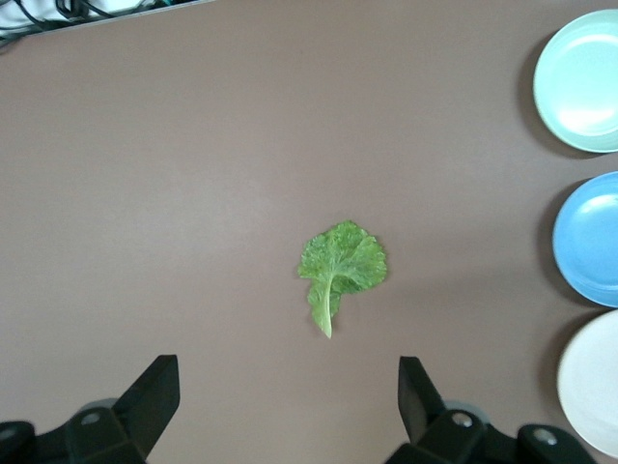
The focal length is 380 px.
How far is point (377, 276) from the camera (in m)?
0.565
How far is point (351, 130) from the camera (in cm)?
57.2
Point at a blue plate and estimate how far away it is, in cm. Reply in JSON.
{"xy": [586, 221], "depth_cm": 54.6}
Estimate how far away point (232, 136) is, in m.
0.581
